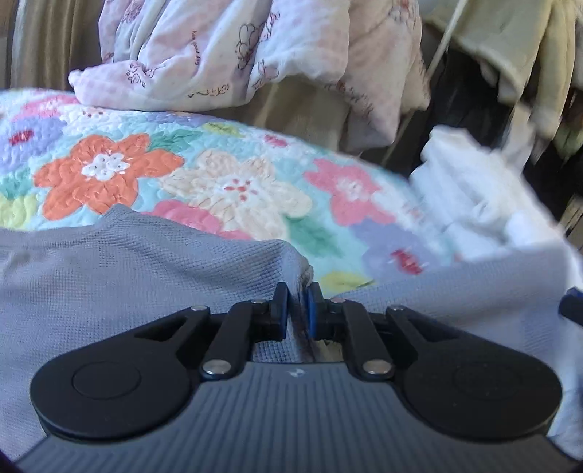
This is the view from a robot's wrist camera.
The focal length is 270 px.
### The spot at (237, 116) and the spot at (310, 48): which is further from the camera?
the spot at (237, 116)

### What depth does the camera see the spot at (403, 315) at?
0.085 meters

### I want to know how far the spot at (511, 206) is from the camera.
0.309 meters

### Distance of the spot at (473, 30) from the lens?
0.548 meters

